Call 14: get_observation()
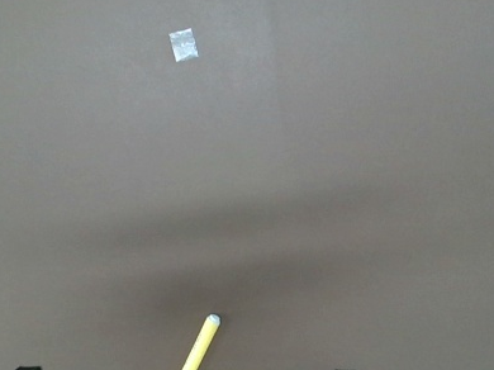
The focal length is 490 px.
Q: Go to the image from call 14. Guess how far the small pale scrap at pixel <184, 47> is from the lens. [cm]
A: 50.7 cm
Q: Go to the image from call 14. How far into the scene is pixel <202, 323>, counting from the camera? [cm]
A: 55.2 cm
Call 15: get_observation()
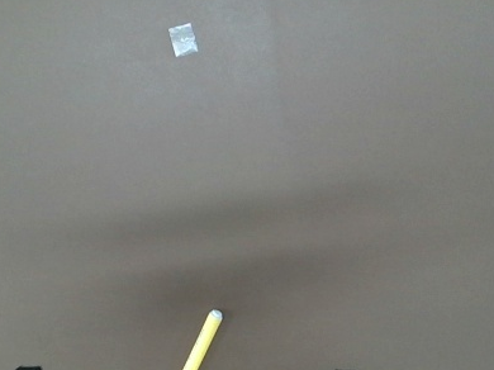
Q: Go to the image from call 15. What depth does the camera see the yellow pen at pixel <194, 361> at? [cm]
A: 54.9 cm
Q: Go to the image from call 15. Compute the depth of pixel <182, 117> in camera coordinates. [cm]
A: 51.6 cm
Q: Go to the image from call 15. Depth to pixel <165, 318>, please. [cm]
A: 54.9 cm
